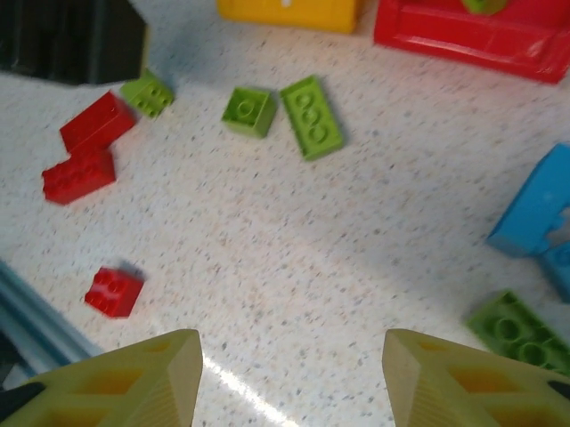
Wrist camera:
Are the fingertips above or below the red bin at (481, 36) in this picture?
below
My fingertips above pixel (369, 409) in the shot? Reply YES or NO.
YES
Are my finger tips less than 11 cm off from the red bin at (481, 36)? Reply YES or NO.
NO
